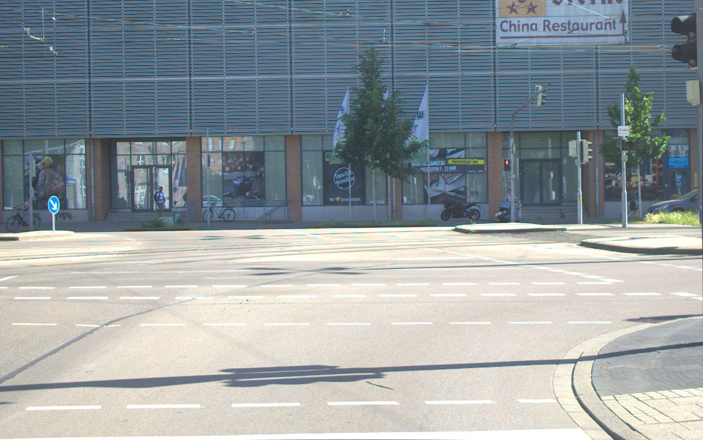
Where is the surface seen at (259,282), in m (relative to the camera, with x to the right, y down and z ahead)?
(-1.39, 1.03, 19.52)

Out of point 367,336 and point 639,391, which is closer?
point 639,391

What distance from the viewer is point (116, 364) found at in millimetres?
11060

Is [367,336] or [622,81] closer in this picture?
[367,336]

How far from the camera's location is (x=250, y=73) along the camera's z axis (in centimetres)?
6660

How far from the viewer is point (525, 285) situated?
19.0 m

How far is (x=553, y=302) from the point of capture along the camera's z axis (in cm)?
1662

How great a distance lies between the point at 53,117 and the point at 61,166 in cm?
262

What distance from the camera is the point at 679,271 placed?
21603 mm

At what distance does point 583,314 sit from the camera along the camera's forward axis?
1531cm

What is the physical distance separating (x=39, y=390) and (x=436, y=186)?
57.7m

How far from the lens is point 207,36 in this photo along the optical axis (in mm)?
66533

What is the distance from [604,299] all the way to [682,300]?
3.41 ft

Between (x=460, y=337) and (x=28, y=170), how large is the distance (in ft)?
189

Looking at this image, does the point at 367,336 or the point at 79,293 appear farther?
the point at 79,293

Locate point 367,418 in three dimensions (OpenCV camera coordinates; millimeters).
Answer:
(120, 1357, 8458)

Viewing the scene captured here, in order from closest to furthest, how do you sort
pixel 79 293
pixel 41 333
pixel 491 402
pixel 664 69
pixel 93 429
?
1. pixel 93 429
2. pixel 491 402
3. pixel 41 333
4. pixel 79 293
5. pixel 664 69

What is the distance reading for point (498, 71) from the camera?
216ft

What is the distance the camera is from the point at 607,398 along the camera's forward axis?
9.39m

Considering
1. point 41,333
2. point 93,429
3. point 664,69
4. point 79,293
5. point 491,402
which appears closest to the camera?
point 93,429

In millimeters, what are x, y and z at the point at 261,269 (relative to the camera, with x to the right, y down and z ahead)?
(-1563, 953, 22285)

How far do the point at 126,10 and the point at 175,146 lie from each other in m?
7.90

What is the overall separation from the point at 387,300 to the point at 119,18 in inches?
2084
